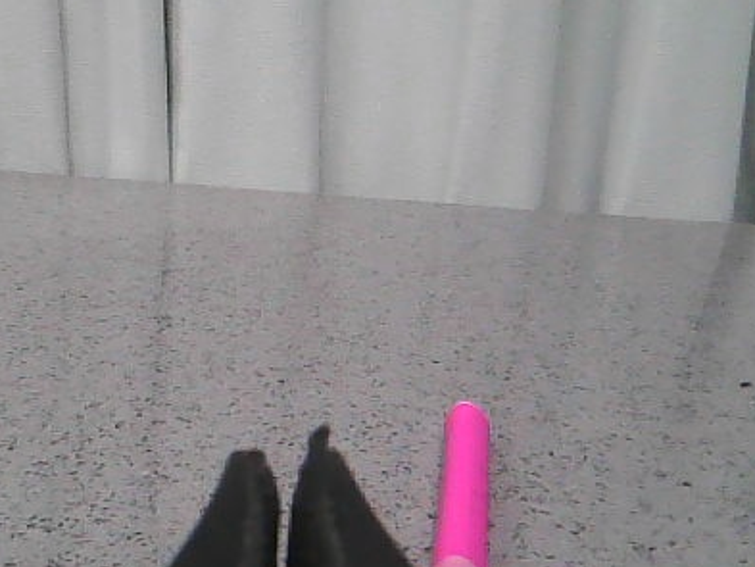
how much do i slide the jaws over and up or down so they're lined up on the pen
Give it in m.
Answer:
0.050 m right and 0.100 m down to line up with the pen.
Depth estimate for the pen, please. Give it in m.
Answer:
It's about 0.267 m away.
